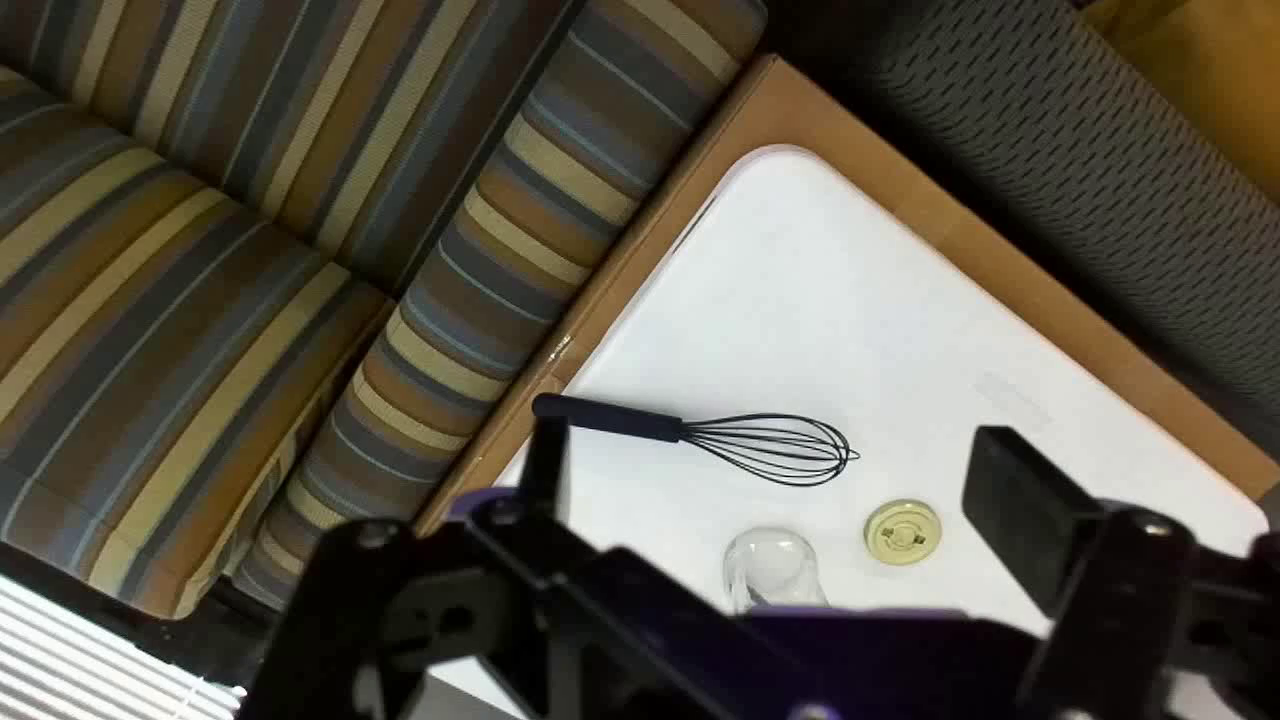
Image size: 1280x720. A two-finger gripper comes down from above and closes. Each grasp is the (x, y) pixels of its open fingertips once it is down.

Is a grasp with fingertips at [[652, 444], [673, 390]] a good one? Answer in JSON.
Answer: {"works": true}

